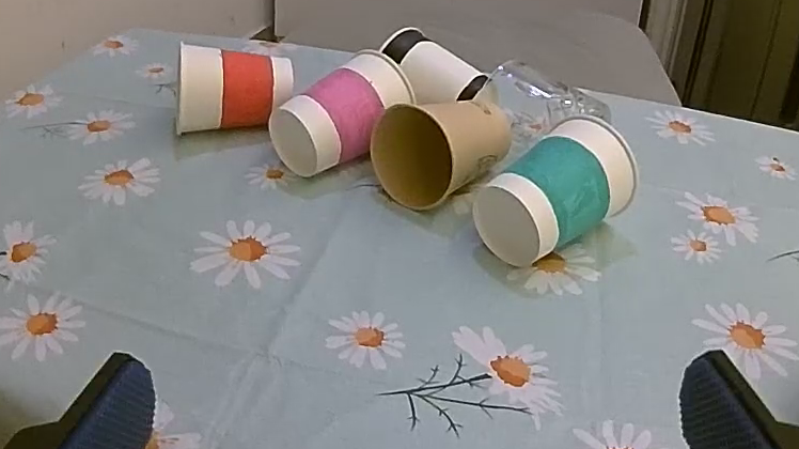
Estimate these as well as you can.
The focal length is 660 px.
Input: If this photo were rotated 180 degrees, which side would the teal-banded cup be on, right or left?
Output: left
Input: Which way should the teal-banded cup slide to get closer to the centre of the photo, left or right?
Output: left
